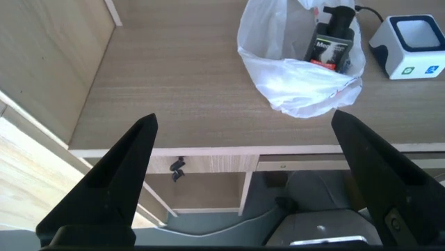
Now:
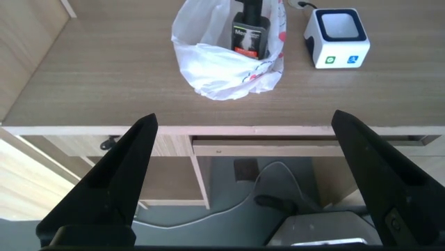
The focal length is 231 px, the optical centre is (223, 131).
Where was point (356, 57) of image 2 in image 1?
[436, 67]
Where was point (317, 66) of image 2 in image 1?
[392, 77]
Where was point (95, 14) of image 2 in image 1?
[141, 21]
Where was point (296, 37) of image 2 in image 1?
hidden
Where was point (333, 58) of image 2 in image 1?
[411, 68]
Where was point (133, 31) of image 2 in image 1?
[186, 40]
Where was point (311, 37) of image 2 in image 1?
[382, 46]
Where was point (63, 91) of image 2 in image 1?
[126, 109]
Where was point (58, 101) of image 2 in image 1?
[123, 120]
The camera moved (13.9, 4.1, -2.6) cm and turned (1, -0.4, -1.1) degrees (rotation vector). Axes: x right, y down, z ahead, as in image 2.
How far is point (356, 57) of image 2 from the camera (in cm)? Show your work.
Same point in image 1: (436, 67)
Lens distortion: small
Without the rotation = (436, 67) rotated by (-1, 0.4, 1.1) degrees = (439, 75)
Parallax in x = 439 − 356 = 83 px
Pixels from centre = 439 − 223 = 216 px
Depth = (focal length × move right − pixels from centre × move ahead) ÷ parallax = (231 × 13.9 − 216 × (-2.6)) ÷ 83 = (3210.9 − (-561.6)) ÷ 83 = 3772.5 ÷ 83 = 45.5 cm
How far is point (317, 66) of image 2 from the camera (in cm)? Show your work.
Same point in image 1: (392, 77)
Lens distortion: small
Without the rotation = (392, 77) rotated by (-1, 0.4, 1.1) degrees = (395, 84)
Parallax in x = 395 − 317 = 78 px
Pixels from centre = 395 − 223 = 172 px
Depth = (focal length × move right − pixels from centre × move ahead) ÷ parallax = (231 × 13.9 − 172 × (-2.6)) ÷ 78 = (3210.9 − (-447.2)) ÷ 78 = 3658.1 ÷ 78 = 46.9 cm
